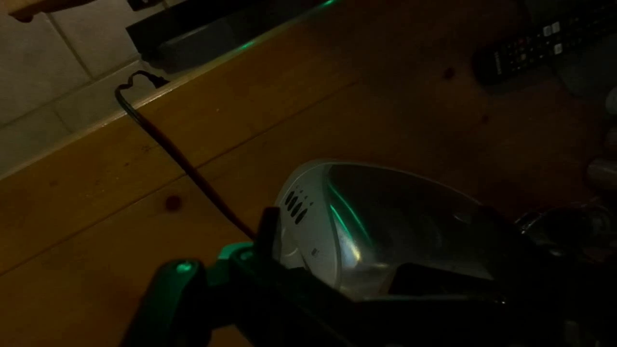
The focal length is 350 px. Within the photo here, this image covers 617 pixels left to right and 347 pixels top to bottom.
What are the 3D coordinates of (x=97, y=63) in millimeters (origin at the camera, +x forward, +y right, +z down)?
(1124, -676, -359)

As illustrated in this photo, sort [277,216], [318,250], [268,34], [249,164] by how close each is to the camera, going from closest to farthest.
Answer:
[277,216] → [318,250] → [268,34] → [249,164]

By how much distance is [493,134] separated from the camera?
17.45 inches

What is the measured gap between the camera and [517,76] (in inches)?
16.84

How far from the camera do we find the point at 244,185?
0.405m

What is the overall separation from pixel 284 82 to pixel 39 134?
1153 millimetres

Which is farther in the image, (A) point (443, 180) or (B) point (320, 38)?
(A) point (443, 180)

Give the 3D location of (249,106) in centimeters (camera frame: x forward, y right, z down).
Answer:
(38.0, -6.6, -7.5)

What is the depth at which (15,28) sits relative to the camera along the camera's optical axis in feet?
3.494

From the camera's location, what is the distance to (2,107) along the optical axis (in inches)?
43.83

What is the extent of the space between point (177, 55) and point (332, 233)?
1.043 m

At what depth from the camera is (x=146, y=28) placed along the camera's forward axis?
3.213 feet

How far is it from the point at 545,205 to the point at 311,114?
35.4 cm

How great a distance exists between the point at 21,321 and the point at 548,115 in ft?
2.217

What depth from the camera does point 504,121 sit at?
0.441 m

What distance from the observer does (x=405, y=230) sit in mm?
273

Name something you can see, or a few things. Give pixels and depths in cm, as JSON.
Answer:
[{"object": "buttons", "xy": [297, 207], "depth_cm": 32.8}, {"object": "toaster", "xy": [395, 216], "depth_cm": 28.4}]

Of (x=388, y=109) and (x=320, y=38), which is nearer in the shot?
(x=320, y=38)
